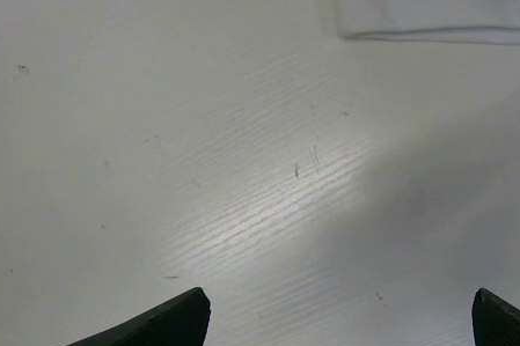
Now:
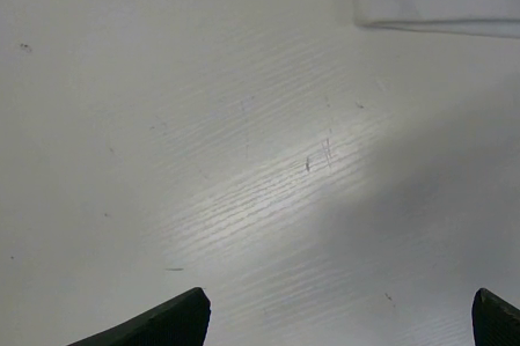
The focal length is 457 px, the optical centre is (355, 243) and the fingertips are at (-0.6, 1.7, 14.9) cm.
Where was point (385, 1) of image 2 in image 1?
[366, 13]
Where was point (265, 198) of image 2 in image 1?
[256, 205]
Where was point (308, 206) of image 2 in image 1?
[298, 211]
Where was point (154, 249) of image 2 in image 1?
[150, 258]
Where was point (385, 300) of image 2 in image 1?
[377, 300]
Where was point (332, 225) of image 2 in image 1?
[323, 228]
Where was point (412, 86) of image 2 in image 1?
[396, 92]
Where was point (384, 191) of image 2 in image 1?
[372, 194]
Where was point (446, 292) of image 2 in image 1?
[444, 295]
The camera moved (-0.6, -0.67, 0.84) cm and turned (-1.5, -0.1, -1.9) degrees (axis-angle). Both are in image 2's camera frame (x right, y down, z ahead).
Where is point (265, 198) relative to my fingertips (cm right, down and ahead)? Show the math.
In image 1: (256, 205)
Lens distortion: small
Without the rotation = (256, 205) rotated by (1.5, 0.1, 1.9) degrees = (258, 190)
Shift in y = 190 - 198 = -8 px, too small to triangulate
Depth by eye: about 29.6 cm
Right of the camera = (x - centre x) * depth / focal length = (265 - 355) * 29.6 / 457 = -5.8 cm
Down from the camera = (y - centre y) * depth / focal length = (198 - 243) * 29.6 / 457 = -2.9 cm
Offset = (right, down, depth) - fingertips = (-5.8, -2.9, 29.6) - (-0.6, 1.7, 14.9) = (-5.2, -4.6, 14.7) cm
Between the fingers? no
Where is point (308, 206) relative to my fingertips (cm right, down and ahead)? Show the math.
In image 1: (298, 211)
Lens distortion: small
Without the rotation = (298, 211) rotated by (1.5, 0.1, 1.9) degrees = (300, 197)
Shift in y = 197 - 206 = -9 px, too small to triangulate
Depth by eye: about 29.6 cm
Right of the camera = (x - centre x) * depth / focal length = (308 - 355) * 29.6 / 457 = -3.0 cm
Down from the camera = (y - centre y) * depth / focal length = (206 - 243) * 29.6 / 457 = -2.4 cm
Offset = (right, down, depth) - fingertips = (-3.0, -2.4, 29.6) - (-0.6, 1.7, 14.9) = (-2.4, -4.1, 14.7) cm
Between the fingers? no
